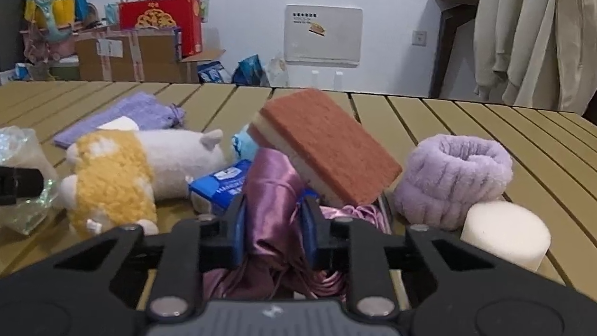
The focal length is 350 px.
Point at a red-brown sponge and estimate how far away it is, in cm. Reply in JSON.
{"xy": [325, 143], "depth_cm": 24.1}
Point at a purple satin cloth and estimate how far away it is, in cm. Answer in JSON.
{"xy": [273, 200], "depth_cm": 12.9}
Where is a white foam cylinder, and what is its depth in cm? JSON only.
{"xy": [505, 233], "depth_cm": 17.2}
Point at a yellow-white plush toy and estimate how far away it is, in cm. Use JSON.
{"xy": [131, 172], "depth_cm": 20.8}
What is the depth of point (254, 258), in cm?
11.9
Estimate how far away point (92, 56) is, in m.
1.445
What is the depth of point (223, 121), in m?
0.434
